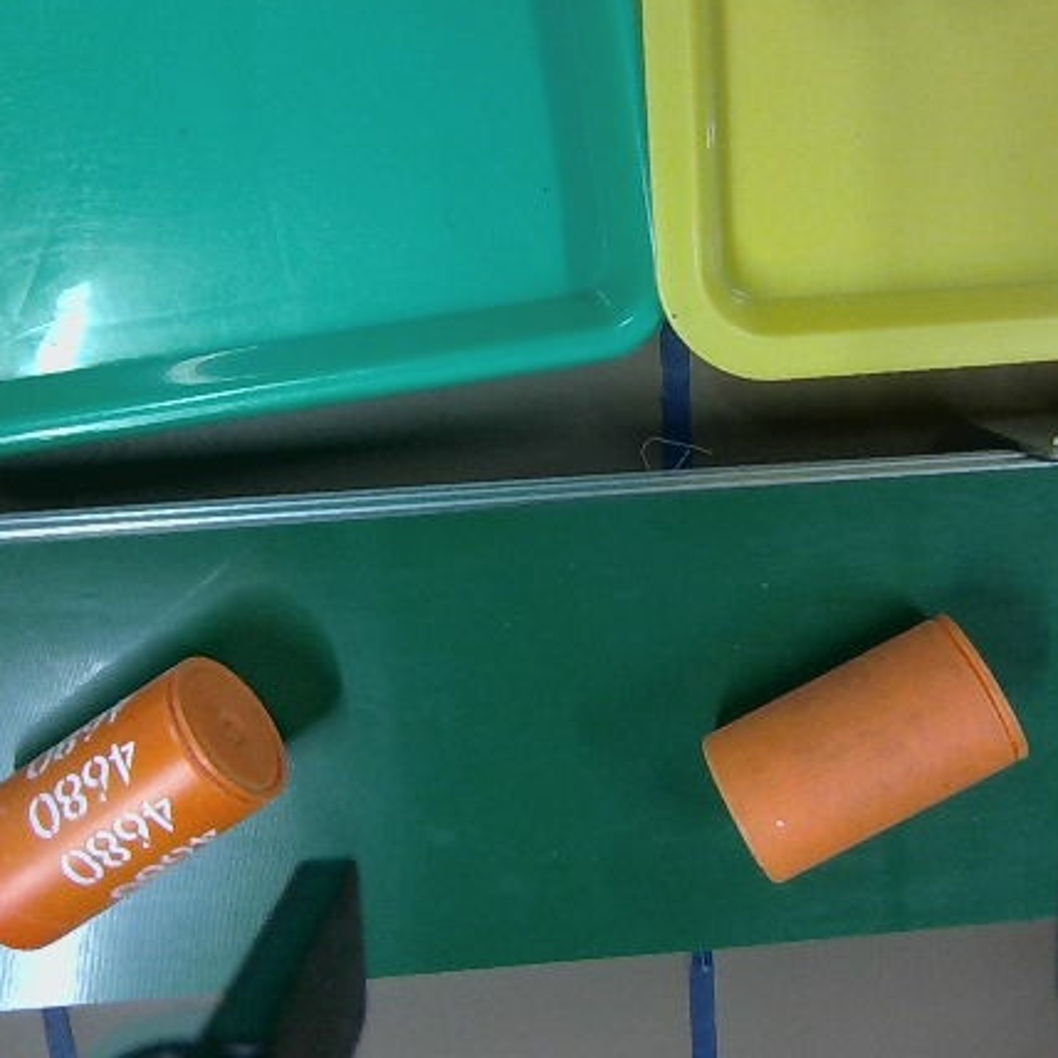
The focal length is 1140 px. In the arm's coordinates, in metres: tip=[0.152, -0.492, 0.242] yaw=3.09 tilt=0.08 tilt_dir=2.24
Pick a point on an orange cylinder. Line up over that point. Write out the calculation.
Orange cylinder: pixel (181, 760)
Going straight down, the gripper lands at: (628, 572)
Gap right in the picture: about -0.120 m
Gap up in the picture: about -0.039 m
Picture right, in the arm's axes = (cos(yaw), sin(yaw)) = (cos(3.09), sin(3.09)) = (-0.999, 0.052)
Picture up, in the arm's axes = (-sin(yaw), cos(yaw)) = (-0.052, -0.999)
Move = gap right * picture right + gap up * picture up = -0.120 * (-0.999, 0.052) + (-0.039) * (-0.052, -0.999) = (0.122, 0.033) m
Goal = tip + move = (0.152, -0.492) + (0.122, 0.033) = (0.274, -0.459) m
Length of the move = sqrt(0.122^2 + 0.033^2) = 0.126 m
Lined up already (within 0.02 m)? 0.126 >= 0.02, so no
